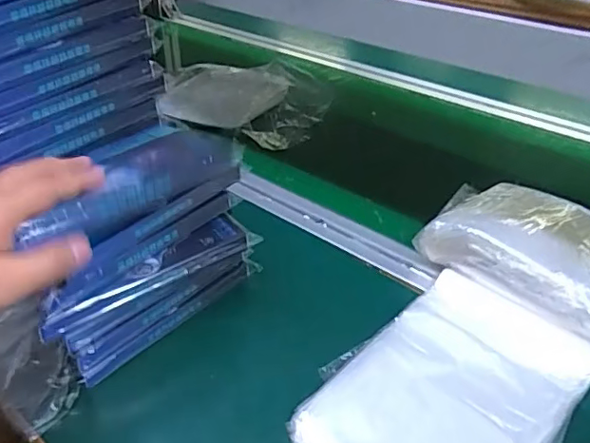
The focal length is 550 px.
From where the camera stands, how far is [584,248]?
0.46 m

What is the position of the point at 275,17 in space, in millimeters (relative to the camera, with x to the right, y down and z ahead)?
(-19, -184, 506)

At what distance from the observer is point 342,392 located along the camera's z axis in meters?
0.39

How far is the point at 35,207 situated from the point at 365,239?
0.32 metres

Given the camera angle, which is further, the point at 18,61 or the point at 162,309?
the point at 162,309

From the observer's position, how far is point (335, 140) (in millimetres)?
696

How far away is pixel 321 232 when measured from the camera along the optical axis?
552 mm

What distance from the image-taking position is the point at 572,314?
422 mm

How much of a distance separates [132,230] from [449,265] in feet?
0.88

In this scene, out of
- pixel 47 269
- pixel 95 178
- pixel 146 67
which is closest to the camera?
pixel 47 269

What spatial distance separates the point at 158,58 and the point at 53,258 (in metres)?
0.21

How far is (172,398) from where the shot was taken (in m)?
0.44

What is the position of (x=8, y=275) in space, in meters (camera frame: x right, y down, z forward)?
(-0.161, 0.030, 0.294)

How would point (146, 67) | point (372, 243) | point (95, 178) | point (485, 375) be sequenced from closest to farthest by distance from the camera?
point (95, 178), point (485, 375), point (146, 67), point (372, 243)

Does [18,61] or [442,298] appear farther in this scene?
[442,298]

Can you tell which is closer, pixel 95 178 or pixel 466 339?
pixel 95 178

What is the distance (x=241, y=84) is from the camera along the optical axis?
747 millimetres

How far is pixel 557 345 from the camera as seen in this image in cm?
42.5

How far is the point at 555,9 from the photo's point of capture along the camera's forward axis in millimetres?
361

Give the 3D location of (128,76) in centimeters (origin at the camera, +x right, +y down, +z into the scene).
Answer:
(-13.5, -11.7, 43.8)

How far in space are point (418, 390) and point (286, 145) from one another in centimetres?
38.2

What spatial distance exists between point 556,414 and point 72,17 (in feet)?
1.41
